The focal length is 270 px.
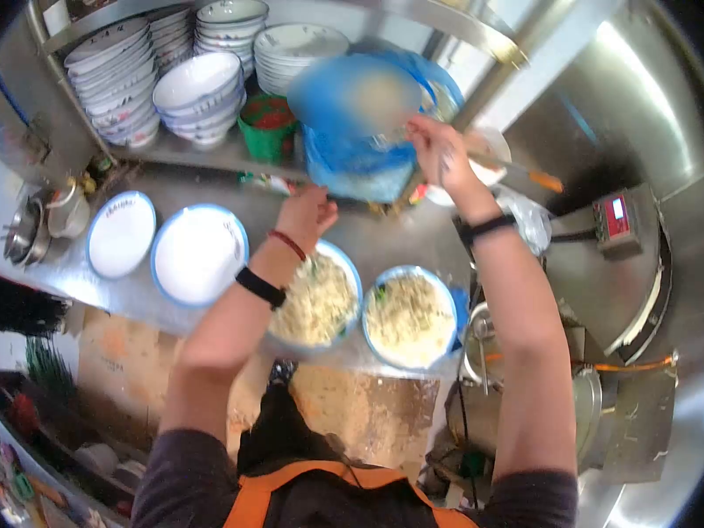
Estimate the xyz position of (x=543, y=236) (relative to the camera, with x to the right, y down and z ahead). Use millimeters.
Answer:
(783, -121, 899)

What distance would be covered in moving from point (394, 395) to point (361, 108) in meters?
1.348

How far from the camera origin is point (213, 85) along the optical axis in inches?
16.65

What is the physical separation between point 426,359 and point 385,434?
3.283 feet

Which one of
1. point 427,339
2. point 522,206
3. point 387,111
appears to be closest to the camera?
point 387,111

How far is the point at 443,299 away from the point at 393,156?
14.23 inches

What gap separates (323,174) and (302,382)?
108.8cm

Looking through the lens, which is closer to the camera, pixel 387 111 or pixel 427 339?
pixel 387 111

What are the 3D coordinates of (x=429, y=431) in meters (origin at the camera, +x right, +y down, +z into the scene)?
(0.471, 0.974, 1.321)

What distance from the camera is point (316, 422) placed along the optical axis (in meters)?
1.227

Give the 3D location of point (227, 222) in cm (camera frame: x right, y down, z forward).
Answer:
(-29.2, -10.1, 58.8)

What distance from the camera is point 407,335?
1.911 feet

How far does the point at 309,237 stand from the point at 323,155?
197 mm

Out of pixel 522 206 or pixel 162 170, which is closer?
pixel 162 170

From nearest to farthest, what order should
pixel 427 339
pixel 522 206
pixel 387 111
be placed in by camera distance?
pixel 387 111 < pixel 427 339 < pixel 522 206

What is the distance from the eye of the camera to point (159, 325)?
491 millimetres

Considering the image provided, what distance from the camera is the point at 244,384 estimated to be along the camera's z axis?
46.29 inches

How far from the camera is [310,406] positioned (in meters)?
1.229

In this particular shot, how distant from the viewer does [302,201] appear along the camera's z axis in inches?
14.42

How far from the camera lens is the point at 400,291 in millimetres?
613

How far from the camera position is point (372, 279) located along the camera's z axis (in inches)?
26.39

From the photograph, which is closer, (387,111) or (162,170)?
(387,111)

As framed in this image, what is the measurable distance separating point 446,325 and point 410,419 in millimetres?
1028
